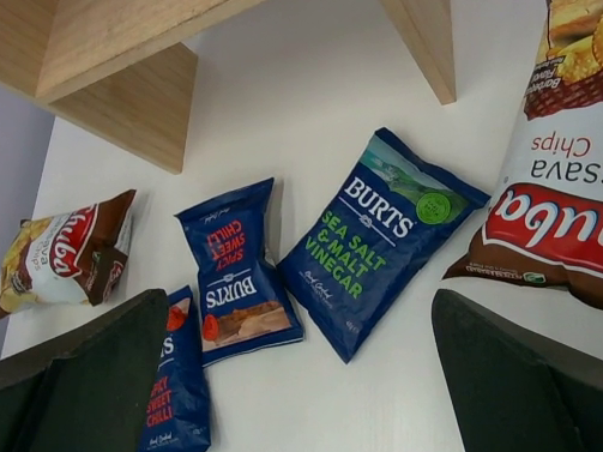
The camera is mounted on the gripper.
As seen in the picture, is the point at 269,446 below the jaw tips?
Yes.

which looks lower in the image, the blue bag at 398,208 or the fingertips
The fingertips.

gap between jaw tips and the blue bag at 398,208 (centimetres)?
30.1 cm.

